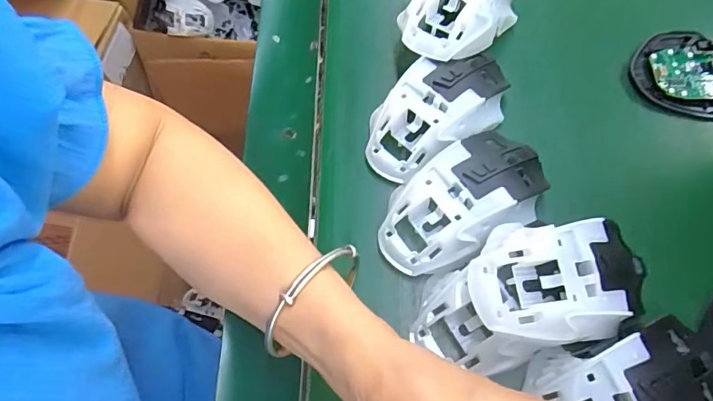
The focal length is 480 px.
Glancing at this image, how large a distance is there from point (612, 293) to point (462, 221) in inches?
3.38

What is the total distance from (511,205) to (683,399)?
0.128 metres

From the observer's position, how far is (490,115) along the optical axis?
33.1 cm

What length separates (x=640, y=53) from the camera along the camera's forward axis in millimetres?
355

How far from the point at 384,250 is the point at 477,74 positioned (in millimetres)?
136

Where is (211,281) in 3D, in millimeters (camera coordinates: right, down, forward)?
(-78, 43, 258)

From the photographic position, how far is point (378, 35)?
38.6 centimetres

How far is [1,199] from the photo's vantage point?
0.578 feet

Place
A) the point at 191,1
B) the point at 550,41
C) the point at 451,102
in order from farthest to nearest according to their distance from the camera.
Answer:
the point at 191,1
the point at 550,41
the point at 451,102

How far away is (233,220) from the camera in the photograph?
10.18 inches

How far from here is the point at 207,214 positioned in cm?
26.0

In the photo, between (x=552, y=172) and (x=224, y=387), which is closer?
(x=224, y=387)

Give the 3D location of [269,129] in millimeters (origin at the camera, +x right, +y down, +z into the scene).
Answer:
(-64, -53, 354)

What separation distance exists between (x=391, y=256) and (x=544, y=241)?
0.094 m

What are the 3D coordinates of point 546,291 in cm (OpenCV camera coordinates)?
(10.0, 4.8, 25.2)

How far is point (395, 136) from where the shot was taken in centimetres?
33.0

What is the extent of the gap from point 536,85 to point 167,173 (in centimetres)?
27.3

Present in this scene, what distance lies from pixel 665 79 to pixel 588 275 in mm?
188

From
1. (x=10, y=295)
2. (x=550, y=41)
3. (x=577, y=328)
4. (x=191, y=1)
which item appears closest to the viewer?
(x=10, y=295)

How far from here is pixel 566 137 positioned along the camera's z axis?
0.363m

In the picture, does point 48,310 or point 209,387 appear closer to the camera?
point 48,310

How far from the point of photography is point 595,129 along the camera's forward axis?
35.7 cm

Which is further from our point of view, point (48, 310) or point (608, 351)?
point (608, 351)
